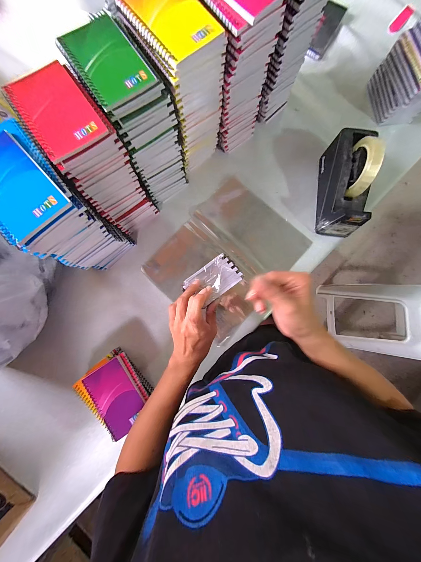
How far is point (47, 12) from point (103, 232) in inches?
31.14

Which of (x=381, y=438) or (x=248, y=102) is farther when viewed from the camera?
(x=248, y=102)

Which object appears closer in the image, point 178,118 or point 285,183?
point 178,118

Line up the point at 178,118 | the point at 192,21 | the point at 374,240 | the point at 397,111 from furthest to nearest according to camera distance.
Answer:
the point at 374,240 > the point at 397,111 > the point at 178,118 > the point at 192,21

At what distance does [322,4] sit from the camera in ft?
1.05

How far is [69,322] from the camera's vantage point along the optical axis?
1.409 feet

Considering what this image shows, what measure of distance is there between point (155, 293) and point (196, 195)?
254 millimetres

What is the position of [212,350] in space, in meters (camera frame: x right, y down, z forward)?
(0.005, 0.152, 0.429)

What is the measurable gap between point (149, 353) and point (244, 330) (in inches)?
8.42

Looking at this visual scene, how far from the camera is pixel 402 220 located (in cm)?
121.7

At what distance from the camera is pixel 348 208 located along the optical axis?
1.290ft

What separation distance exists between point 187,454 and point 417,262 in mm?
1781

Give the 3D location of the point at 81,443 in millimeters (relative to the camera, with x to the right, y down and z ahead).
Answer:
(-266, 334, 406)

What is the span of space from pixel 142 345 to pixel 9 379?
0.27 metres

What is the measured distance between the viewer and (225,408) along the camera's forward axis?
22.1 centimetres

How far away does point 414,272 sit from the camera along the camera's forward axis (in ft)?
4.34

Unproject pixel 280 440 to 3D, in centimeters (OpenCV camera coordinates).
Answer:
(6.4, 14.7, 18.2)

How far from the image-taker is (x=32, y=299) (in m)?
0.34

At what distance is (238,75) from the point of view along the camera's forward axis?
320 millimetres

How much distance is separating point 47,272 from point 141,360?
0.26 m

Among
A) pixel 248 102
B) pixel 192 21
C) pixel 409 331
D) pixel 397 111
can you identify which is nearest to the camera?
pixel 192 21

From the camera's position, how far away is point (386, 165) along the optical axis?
1.556 ft

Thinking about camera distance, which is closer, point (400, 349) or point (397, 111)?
point (397, 111)
